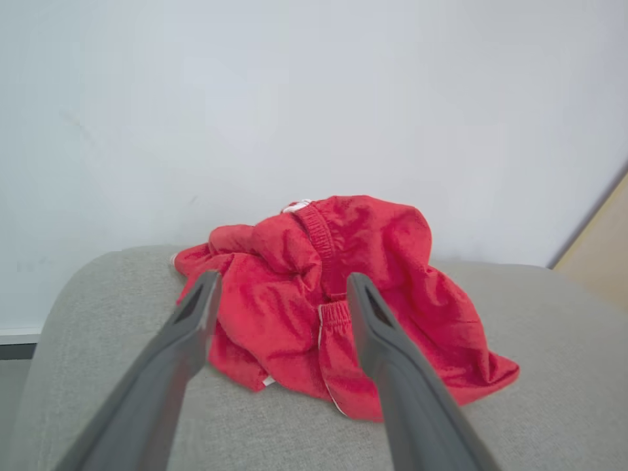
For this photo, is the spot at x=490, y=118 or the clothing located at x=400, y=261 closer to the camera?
the clothing located at x=400, y=261
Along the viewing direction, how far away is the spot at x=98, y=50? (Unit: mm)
369 mm
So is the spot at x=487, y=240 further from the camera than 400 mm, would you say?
yes
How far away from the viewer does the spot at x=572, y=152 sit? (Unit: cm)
83.9 cm
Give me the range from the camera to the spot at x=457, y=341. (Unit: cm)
25.0 cm
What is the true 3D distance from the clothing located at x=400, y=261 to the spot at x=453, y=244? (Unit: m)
0.647 m
